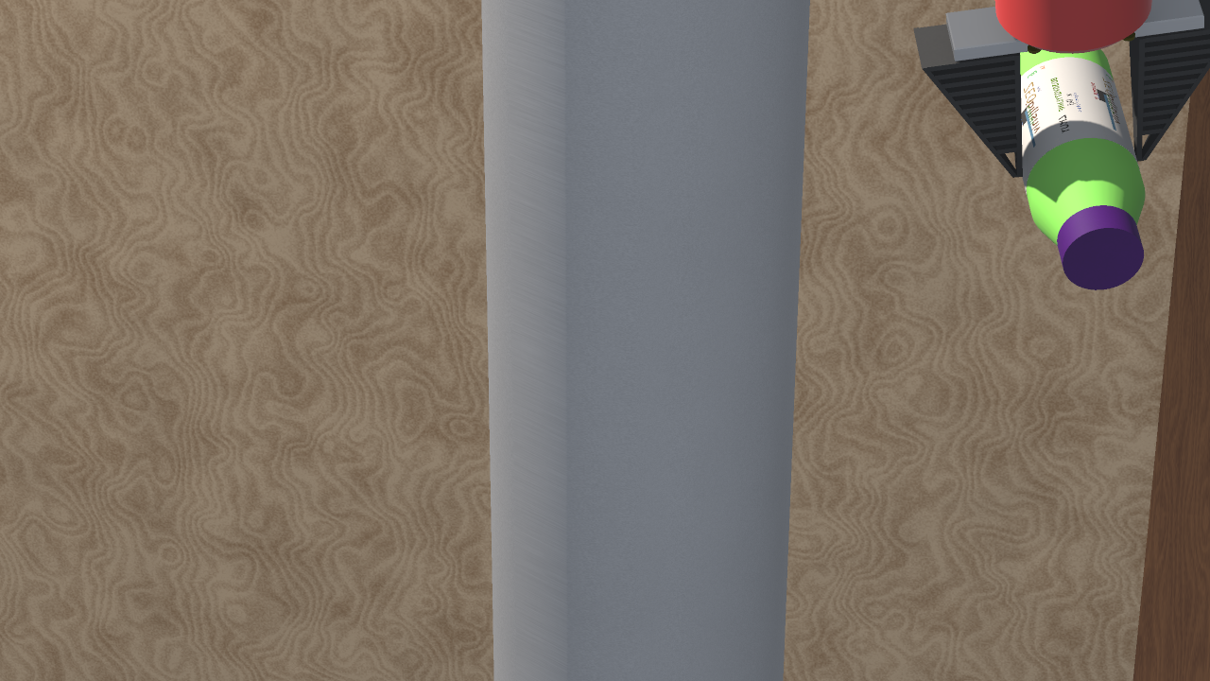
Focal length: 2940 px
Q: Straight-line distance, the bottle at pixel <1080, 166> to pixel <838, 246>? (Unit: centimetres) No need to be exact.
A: The bottle at pixel <1080, 166> and pixel <838, 246> are 20 centimeters apart.
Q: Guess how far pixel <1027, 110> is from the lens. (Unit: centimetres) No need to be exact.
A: The z-distance from the camera to pixel <1027, 110> is 113 centimeters.
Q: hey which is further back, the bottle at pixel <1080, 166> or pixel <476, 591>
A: Between the bottle at pixel <1080, 166> and pixel <476, 591>, the object deeper in the scene is pixel <476, 591>.
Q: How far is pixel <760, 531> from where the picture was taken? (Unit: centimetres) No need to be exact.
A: The photo places pixel <760, 531> at a depth of 70 centimeters.
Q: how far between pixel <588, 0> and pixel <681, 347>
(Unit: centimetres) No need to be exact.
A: distance from pixel <588, 0> to pixel <681, 347> is roughly 9 centimeters
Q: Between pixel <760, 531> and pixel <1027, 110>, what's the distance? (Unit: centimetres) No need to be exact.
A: Going straight from pixel <760, 531> to pixel <1027, 110> covers 47 centimeters.
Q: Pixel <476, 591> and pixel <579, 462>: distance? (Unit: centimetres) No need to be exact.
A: The actual distance between pixel <476, 591> and pixel <579, 462> is close to 74 centimeters.
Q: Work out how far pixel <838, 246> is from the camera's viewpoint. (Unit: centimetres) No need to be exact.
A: The z-distance from the camera to pixel <838, 246> is 128 centimeters.
